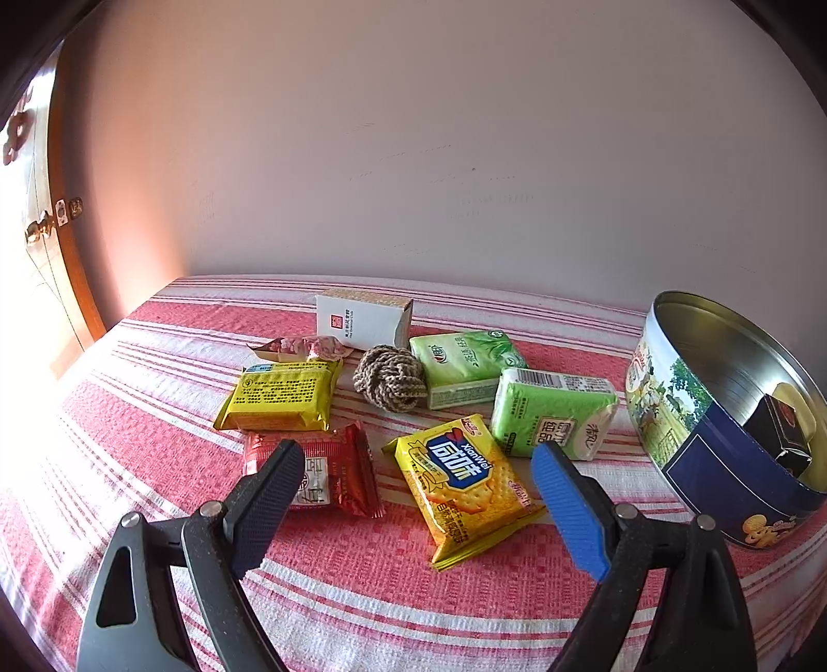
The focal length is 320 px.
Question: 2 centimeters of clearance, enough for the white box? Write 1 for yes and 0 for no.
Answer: 0

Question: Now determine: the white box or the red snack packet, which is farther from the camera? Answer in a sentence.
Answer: The white box, it's more distant.

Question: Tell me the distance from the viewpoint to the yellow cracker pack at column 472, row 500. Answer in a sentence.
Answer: I'd say 13.1 centimeters.

